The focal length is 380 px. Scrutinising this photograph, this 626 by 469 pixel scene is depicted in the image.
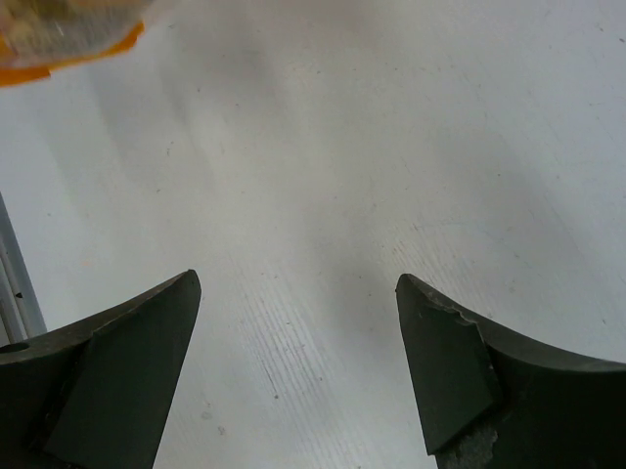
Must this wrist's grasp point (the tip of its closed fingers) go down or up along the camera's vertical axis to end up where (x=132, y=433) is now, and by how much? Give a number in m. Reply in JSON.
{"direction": "down", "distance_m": 0.033}

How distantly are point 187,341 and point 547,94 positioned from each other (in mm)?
282

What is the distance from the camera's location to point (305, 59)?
30.0 cm

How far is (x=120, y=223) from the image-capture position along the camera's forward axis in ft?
1.019

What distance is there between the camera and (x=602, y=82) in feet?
0.855

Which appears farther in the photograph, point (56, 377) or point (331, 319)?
point (331, 319)

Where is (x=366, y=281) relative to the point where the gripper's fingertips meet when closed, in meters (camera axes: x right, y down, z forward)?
(0.044, 0.013, 0.122)

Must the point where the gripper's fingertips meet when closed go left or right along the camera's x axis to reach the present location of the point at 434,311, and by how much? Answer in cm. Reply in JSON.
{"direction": "right", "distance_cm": 4.0}

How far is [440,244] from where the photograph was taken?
266mm

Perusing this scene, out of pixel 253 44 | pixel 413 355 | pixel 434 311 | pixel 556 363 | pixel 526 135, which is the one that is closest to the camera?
pixel 556 363

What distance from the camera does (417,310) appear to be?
124mm

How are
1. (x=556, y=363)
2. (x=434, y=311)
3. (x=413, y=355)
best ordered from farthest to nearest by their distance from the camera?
(x=413, y=355) → (x=434, y=311) → (x=556, y=363)

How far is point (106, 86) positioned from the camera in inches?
12.97

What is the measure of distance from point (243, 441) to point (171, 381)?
7.06 inches

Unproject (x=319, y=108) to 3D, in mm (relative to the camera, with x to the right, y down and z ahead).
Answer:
(5, -101, 293)

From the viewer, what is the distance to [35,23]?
0.260m

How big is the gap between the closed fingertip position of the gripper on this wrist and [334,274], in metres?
0.129

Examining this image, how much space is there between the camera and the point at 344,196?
28.2 cm

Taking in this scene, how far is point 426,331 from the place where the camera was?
113 mm

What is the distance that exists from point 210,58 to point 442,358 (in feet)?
1.004

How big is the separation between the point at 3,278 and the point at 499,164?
41.9cm

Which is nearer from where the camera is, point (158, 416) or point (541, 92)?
point (158, 416)

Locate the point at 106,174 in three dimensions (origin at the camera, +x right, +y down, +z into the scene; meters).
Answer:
(-0.174, -0.055, 0.319)

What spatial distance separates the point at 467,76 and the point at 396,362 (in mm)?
211

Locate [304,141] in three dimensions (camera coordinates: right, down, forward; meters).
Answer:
(-0.007, -0.076, 0.292)

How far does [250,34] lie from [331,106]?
0.094 m

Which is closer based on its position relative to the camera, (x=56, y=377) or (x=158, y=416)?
(x=56, y=377)
